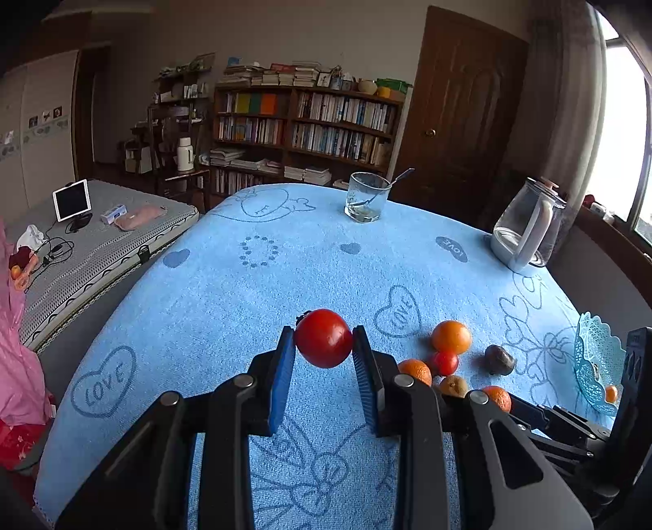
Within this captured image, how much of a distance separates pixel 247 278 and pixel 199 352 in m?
0.107

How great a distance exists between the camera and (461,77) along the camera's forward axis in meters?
1.269

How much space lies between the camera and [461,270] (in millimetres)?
373

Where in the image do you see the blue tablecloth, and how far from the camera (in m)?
[253,294], 0.257 m

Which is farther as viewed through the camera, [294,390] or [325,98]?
[325,98]

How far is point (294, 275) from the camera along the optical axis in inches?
11.57

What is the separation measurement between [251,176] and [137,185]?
1404 millimetres

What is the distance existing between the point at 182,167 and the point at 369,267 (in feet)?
5.976

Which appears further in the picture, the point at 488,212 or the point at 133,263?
the point at 488,212

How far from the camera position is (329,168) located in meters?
1.963

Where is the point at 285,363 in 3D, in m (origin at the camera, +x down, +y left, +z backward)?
(0.038, 0.015, -0.095)

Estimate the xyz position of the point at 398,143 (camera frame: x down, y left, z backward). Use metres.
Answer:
(-0.969, -0.578, -1.701)

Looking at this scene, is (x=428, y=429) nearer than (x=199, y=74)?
Yes

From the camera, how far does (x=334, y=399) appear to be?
0.186m

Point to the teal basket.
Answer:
(597, 347)

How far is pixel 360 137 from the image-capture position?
66.49 inches

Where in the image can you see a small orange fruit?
(610, 393)

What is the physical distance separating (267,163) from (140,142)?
1877 mm

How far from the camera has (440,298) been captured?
1.015 feet

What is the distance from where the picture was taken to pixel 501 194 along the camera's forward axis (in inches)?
51.96

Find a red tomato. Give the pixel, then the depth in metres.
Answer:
(323,337), 0.112 metres
